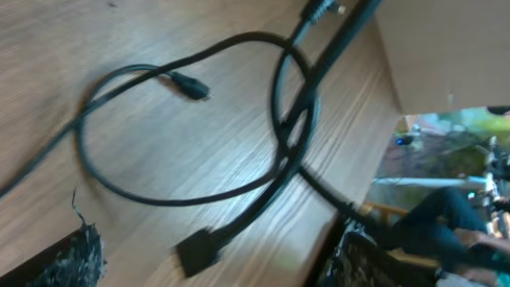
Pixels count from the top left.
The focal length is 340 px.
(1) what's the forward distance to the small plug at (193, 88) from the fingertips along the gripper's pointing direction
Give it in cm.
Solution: ~26.3 centimeters
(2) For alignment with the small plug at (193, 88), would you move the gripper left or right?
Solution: left
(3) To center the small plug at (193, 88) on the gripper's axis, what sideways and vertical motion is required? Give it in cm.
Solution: 3.3 centimeters left; 4.9 centimeters down
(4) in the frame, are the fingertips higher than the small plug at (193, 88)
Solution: no
